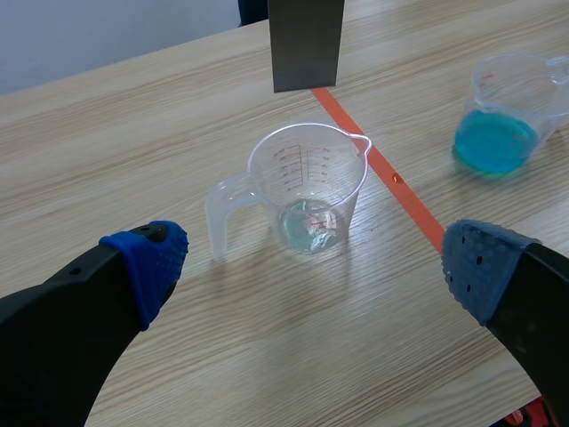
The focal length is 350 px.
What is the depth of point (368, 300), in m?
0.298
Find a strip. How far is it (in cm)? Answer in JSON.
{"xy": [407, 199], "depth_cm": 35.3}
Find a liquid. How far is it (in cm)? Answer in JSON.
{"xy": [494, 142], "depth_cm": 33.4}
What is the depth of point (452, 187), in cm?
35.9
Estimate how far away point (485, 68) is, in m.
0.338
